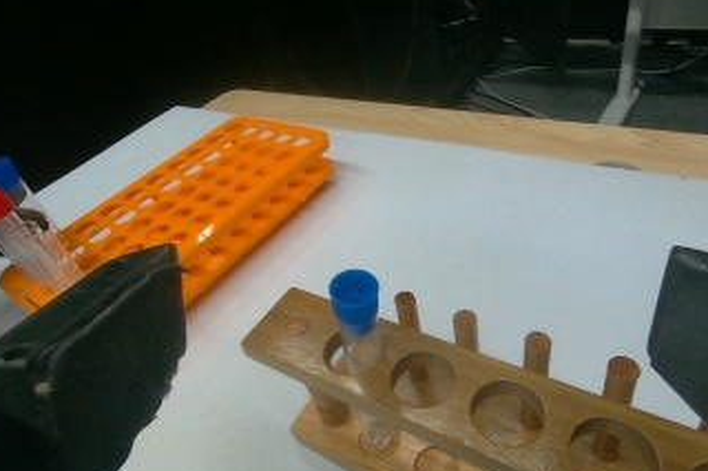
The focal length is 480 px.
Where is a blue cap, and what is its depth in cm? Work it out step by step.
Pixel: (355, 286)
Edges: (355, 270), (355, 335)
Size in pixels = 335 - 270 = 65 px
Physical size ≈ 2.1 cm
Depth = focal length · physical size / size in pixels = 480 · 2.1 / 65 = 15.5 cm
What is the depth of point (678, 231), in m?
0.307
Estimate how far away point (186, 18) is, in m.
1.403
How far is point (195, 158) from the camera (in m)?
0.418
